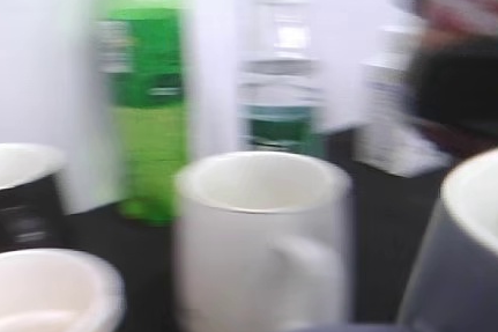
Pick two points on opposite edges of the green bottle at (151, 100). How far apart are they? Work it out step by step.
Actual span ≈ 5.2 cm
Edges: (112, 102), (185, 99)
Span in pixels = √((185 - 112)² + (102 - 99)²) = 73 px
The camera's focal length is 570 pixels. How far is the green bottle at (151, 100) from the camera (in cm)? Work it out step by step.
Distance from the camera = focal length · actual span / span in pixels = 570 · 5.2 / 73 = 40.6 cm
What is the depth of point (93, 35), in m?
0.436
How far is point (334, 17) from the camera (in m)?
0.589
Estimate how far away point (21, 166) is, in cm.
34.4
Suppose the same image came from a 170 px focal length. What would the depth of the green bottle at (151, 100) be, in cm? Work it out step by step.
Distance from the camera = focal length · actual span / span in pixels = 170 · 5.2 / 73 = 12.1 cm
